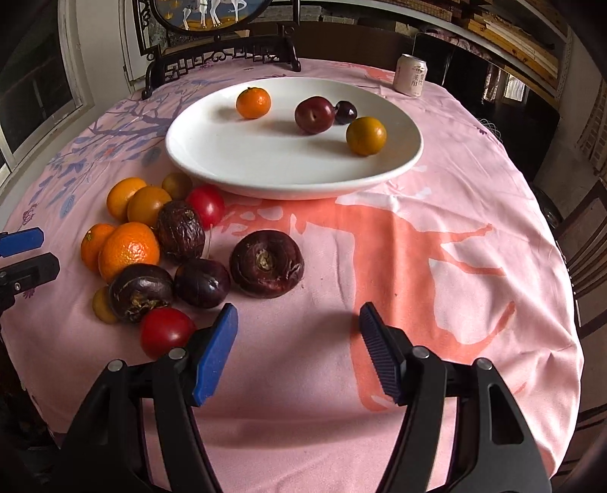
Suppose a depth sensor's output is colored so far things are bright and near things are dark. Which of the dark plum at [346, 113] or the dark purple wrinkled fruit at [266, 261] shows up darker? the dark purple wrinkled fruit
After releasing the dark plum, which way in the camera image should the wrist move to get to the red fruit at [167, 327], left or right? left
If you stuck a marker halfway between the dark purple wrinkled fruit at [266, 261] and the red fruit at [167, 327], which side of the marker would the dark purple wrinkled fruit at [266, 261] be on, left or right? right
